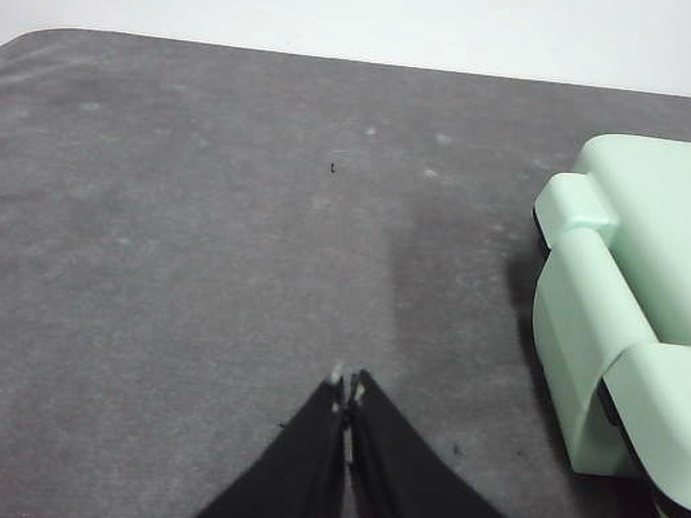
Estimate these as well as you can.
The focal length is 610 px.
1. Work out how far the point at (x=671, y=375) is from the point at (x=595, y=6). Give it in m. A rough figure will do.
0.57 m
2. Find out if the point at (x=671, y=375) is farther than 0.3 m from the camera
nope
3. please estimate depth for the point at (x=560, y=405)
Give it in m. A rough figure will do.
0.26 m
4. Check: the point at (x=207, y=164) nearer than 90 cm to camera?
yep
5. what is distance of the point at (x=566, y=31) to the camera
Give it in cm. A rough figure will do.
66 cm
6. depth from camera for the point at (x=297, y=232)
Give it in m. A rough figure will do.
0.38 m
